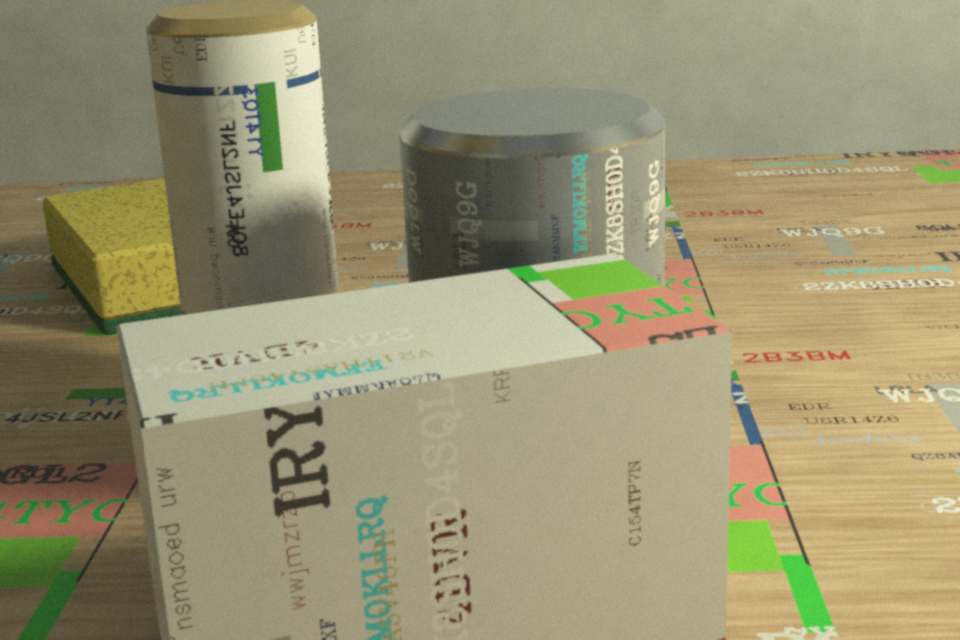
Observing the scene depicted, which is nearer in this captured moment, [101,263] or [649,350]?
[649,350]

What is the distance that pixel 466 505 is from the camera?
0.291 metres

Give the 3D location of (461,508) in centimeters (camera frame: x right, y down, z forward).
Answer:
(-0.4, 4.0, 29.1)

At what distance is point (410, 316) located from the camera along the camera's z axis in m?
0.315

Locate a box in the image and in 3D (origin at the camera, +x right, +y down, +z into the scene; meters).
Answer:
[438, 461], at (-0.009, 0.029, 0.286)

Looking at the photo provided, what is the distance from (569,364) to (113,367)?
27.6 centimetres

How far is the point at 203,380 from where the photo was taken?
283 millimetres

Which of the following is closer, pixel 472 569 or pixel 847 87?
pixel 472 569

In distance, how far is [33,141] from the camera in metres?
1.004

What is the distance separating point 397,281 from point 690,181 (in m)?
0.213

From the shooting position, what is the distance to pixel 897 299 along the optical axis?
549 millimetres

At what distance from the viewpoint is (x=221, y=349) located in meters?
0.300

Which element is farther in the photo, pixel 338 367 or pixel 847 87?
pixel 847 87

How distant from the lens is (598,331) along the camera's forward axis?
30.0 cm

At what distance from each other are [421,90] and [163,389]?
2.380ft

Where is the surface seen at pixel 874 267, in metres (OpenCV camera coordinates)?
(0.169, -0.022, 0.589)

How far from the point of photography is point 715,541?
31.5cm

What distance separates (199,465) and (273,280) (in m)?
0.174
